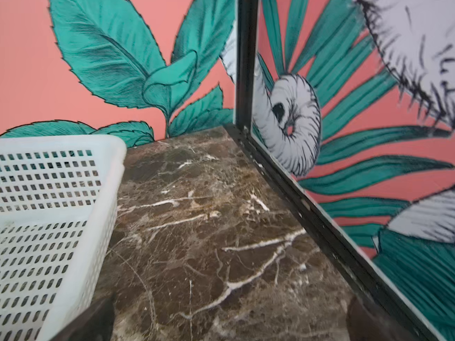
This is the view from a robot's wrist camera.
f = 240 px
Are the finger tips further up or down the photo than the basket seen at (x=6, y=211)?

down

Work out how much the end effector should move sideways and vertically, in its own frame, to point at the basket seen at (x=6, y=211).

left 31.8 centimetres, down 10.5 centimetres

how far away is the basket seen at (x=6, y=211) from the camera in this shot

33.1 centimetres

